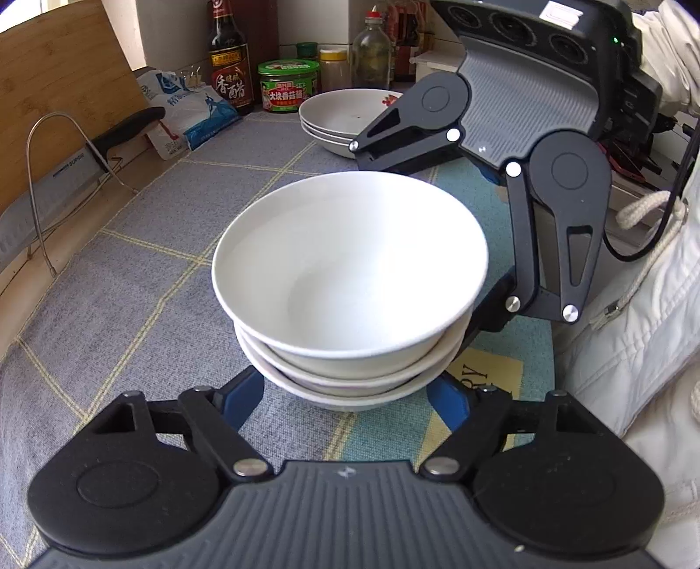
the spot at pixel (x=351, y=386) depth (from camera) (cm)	9.7
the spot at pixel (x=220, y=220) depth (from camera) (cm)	28.1
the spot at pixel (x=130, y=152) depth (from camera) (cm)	39.1
